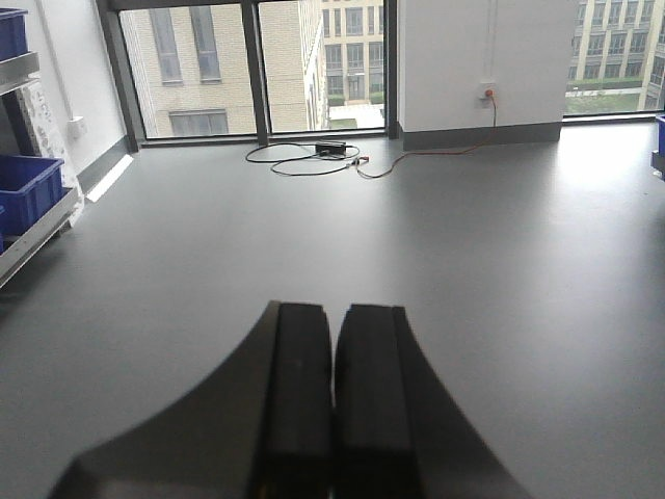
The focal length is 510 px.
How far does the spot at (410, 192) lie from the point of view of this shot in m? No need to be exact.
2.4
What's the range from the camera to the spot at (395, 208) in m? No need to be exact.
2.3
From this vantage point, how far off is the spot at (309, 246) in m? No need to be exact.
2.0
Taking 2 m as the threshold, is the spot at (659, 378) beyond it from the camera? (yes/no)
No.
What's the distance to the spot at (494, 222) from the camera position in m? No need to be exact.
2.1
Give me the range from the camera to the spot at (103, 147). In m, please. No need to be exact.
2.9
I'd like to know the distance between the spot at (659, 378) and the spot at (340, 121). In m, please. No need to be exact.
2.4
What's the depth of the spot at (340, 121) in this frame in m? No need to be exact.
3.3
